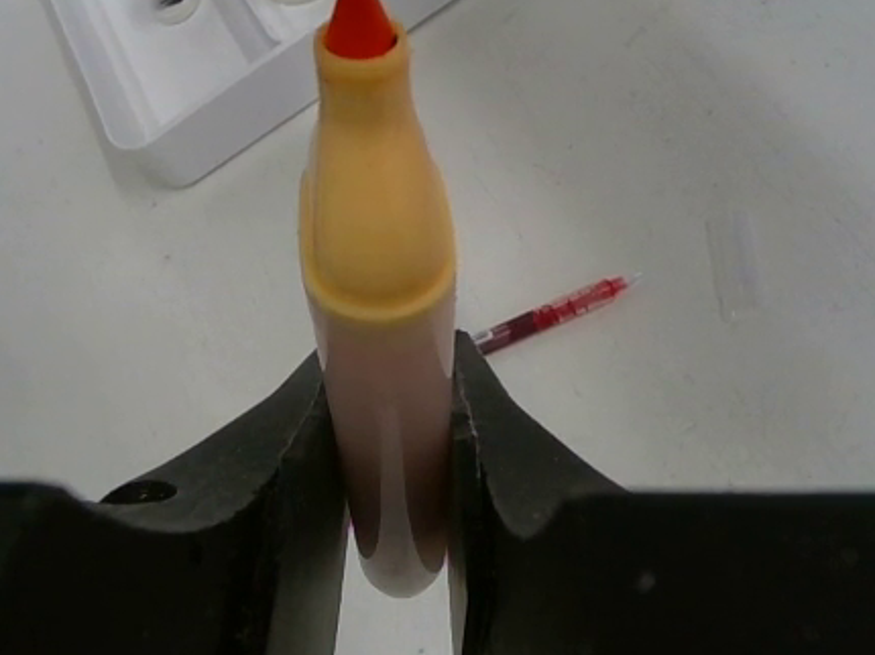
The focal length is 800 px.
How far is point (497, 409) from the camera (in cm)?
10.5
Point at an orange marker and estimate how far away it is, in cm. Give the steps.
Pixel: (375, 208)
Endpoints: (307, 288), (453, 277)
Size in the image = √((453 − 307)² + (288 − 277)²) = 146 px
Real size ≈ 1.4 cm
Depth = focal length × real size ÷ size in the image = 800 × 1.4 ÷ 146 = 7.7 cm
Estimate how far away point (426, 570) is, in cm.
12.5
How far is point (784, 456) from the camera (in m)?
0.289
